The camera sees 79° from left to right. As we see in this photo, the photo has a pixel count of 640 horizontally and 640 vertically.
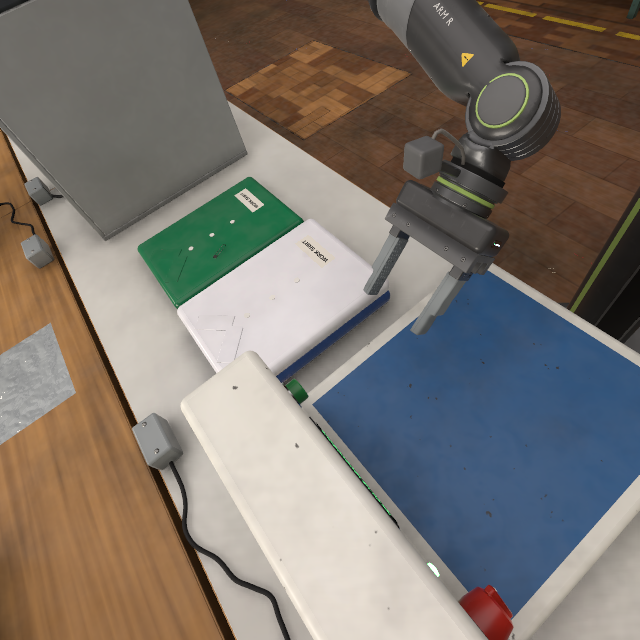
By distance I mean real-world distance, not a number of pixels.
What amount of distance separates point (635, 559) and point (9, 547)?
0.795 m

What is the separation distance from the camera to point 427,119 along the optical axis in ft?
7.655

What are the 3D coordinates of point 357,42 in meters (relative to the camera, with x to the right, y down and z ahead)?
(0.295, -2.187, 3.048)

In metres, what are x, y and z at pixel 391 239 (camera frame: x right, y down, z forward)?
(0.079, -0.089, 0.430)

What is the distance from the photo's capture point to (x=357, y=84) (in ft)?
8.880

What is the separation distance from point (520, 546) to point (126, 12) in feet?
3.185

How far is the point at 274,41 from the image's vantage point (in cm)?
335.8

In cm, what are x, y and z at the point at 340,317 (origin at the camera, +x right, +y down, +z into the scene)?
(3.1, -0.4, 58.8)

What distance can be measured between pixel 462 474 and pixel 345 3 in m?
4.317

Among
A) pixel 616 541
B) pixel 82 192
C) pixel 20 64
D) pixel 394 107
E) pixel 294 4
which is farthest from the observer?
pixel 294 4

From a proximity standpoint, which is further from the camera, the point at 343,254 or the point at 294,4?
the point at 294,4

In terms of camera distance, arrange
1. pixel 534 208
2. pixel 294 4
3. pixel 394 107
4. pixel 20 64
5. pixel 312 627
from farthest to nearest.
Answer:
1. pixel 294 4
2. pixel 394 107
3. pixel 534 208
4. pixel 20 64
5. pixel 312 627

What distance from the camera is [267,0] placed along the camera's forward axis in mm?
3922

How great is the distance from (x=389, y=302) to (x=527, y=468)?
1.032 feet

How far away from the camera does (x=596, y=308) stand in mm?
960

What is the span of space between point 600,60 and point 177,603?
323.4 cm

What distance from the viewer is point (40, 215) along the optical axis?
1.026m

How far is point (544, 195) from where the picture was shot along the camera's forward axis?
183.6 cm

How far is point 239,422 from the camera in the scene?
1.132 ft

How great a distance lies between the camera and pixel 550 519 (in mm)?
403

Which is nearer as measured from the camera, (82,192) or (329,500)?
(329,500)

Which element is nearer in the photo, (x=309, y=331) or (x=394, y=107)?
(x=309, y=331)

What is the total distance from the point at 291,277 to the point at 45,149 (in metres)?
0.526
